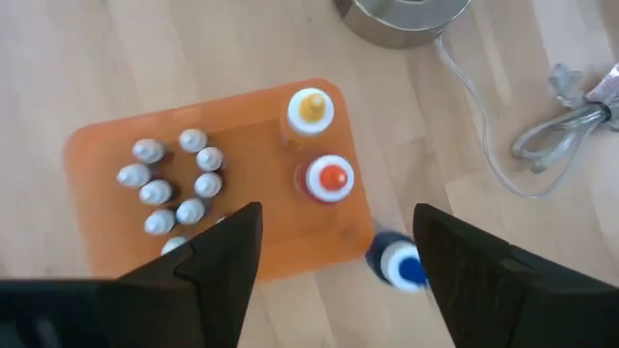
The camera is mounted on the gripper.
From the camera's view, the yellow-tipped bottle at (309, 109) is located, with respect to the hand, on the left.
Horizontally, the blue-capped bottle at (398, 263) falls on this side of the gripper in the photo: right
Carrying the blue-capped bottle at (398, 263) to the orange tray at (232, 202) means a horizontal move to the left in the frame.
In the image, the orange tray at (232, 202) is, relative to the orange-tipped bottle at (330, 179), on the left.
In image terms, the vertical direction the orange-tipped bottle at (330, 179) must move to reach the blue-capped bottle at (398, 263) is down.
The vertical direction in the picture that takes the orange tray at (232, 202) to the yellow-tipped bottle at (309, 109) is up.
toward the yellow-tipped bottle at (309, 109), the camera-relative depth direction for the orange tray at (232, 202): closer
